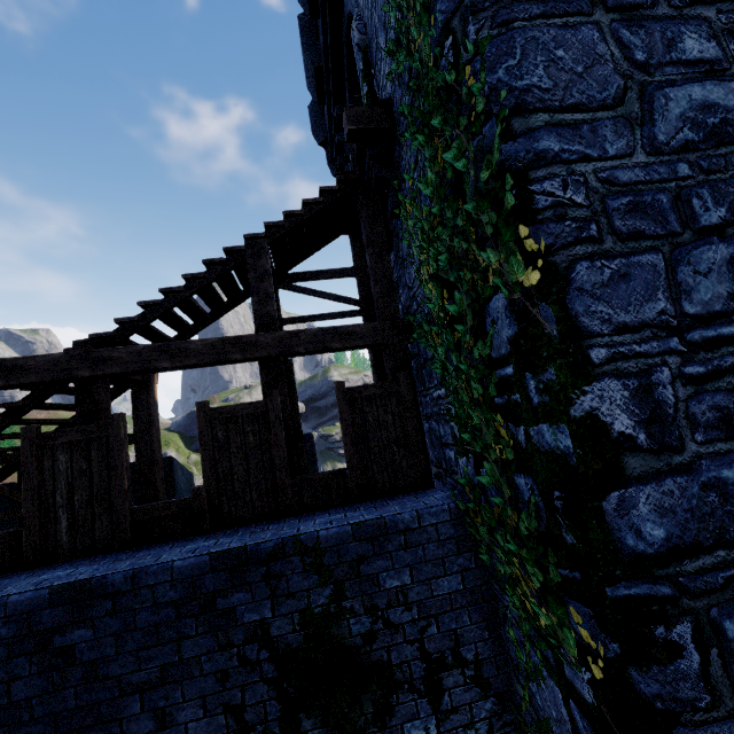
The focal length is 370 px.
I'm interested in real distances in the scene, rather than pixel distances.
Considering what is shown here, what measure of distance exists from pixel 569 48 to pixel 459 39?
34.1 inches

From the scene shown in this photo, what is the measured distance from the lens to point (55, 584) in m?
3.66

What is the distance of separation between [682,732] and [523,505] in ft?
4.73

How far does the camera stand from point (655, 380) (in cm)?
242

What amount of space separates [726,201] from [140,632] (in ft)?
20.5

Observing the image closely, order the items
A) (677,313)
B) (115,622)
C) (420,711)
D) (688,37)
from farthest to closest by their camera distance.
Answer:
(420,711)
(115,622)
(688,37)
(677,313)

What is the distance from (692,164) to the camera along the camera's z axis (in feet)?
8.78

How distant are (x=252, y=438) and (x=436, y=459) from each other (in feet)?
9.53

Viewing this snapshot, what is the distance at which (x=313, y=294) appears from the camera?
7.38 meters

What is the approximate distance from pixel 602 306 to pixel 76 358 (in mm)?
6091

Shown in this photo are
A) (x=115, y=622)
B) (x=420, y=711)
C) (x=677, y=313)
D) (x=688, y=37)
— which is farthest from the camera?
(x=420, y=711)

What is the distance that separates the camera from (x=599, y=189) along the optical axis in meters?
2.61

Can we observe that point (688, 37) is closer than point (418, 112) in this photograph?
Yes

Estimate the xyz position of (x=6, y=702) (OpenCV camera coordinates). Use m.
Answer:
(-3.35, 3.12, 3.41)

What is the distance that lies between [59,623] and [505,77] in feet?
20.5

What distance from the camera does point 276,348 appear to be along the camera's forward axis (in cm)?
561

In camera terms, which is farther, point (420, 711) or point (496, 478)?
point (420, 711)

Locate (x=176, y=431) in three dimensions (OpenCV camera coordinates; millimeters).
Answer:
(-39804, 13507, 76500)

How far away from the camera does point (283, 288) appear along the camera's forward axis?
733cm

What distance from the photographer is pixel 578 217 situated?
2.57 metres

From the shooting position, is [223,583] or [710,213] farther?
[223,583]

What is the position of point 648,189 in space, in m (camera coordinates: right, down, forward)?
(2.02, -1.27, 2.63)

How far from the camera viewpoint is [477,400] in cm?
372
